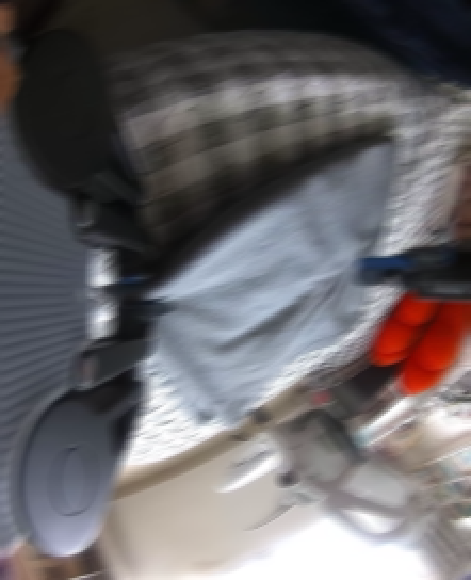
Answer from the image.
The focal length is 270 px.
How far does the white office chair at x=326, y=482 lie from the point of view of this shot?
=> 67.7 cm.
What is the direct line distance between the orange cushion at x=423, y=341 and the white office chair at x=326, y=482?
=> 54.0 cm.
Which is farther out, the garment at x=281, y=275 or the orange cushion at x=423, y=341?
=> The orange cushion.
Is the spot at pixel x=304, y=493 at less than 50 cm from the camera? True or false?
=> False.
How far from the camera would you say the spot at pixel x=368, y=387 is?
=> 74.8 cm.
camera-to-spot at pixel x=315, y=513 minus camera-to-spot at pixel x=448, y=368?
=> 93.2 cm.
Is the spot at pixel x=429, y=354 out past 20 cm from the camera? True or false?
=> True.
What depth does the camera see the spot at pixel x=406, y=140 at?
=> 21.7 cm.
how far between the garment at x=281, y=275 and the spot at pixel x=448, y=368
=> 79.8 cm.
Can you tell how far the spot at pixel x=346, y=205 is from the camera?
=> 17.8 cm.
